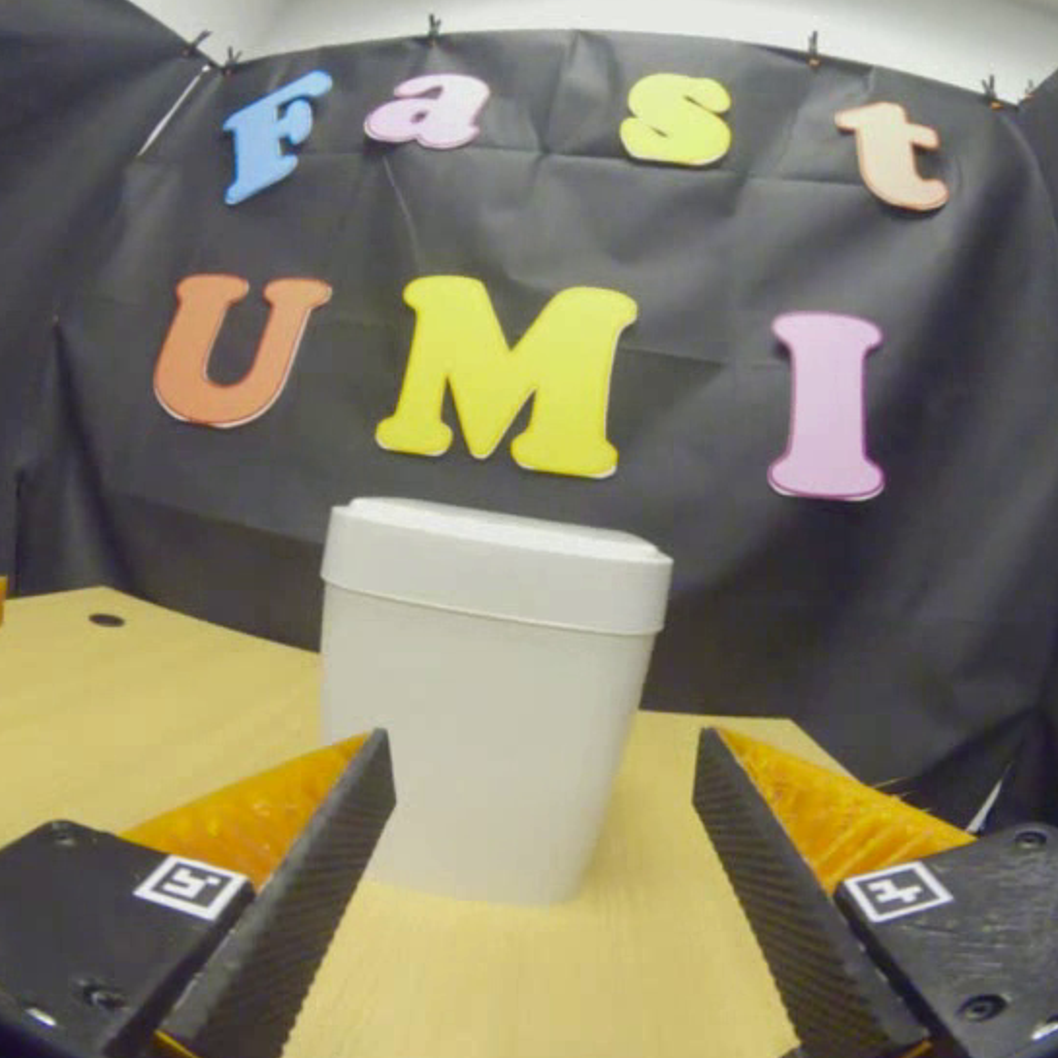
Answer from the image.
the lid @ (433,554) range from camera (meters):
0.31
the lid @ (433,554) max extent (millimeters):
185
